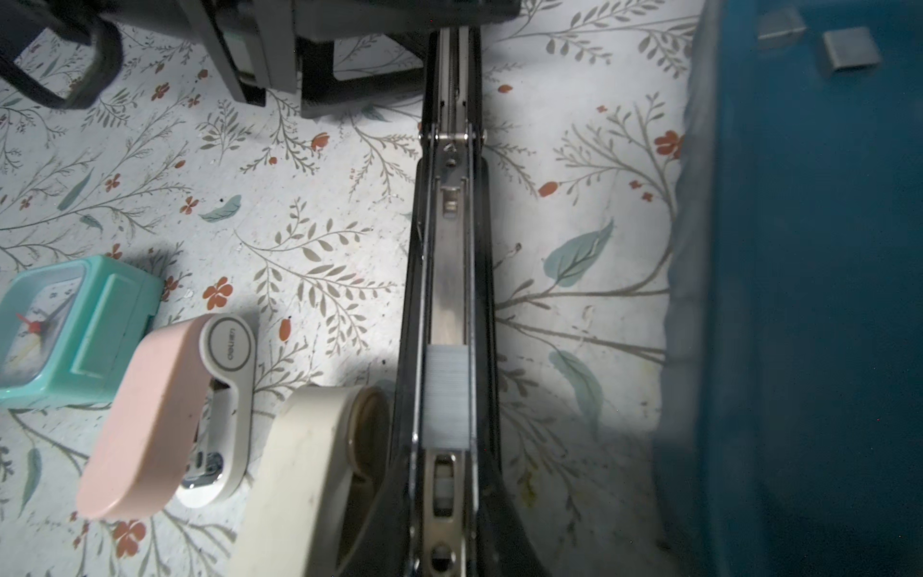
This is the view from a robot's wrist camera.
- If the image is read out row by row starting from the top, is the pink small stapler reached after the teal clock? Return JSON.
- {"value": "yes"}
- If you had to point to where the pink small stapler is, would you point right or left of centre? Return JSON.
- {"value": "left"}
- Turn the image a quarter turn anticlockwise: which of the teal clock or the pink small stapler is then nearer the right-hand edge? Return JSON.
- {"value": "the pink small stapler"}
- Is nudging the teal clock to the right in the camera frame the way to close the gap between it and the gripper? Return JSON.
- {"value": "yes"}
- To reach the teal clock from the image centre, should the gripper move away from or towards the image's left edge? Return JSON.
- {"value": "towards"}
